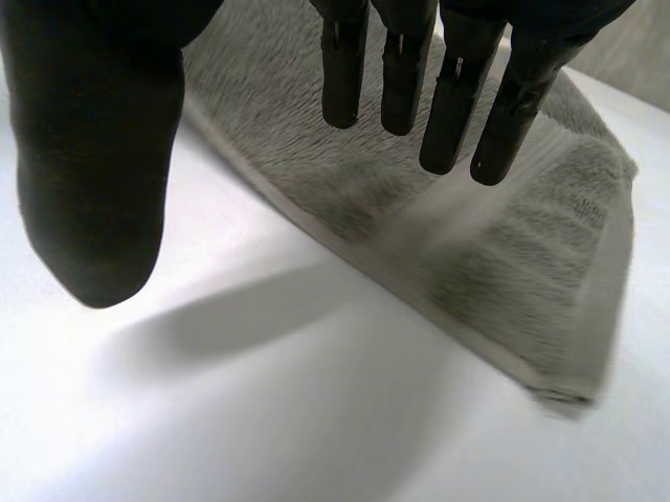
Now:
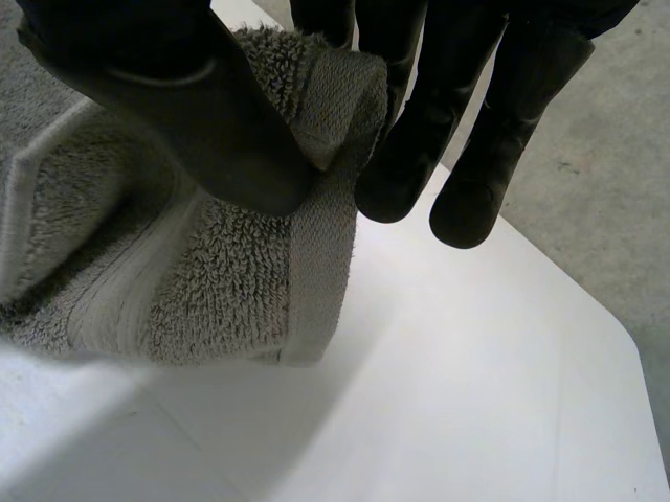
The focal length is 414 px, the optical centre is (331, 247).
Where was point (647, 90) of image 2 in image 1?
out of view
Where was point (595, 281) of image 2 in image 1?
out of view
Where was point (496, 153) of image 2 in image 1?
moved
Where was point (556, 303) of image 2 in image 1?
out of view
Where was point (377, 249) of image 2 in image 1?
out of view
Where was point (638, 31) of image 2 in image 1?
out of view
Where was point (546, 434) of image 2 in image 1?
out of view
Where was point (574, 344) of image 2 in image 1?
out of view
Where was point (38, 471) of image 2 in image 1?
out of view
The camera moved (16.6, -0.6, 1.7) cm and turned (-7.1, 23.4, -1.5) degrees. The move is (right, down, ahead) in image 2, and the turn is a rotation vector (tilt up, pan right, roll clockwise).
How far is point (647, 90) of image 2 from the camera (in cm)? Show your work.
Match in image 1: out of view, so can't triangulate
Depth by eye ≈ 48.0 cm
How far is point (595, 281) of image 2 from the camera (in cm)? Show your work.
Match in image 1: out of view, so can't triangulate
Depth by eye ≈ 58.1 cm
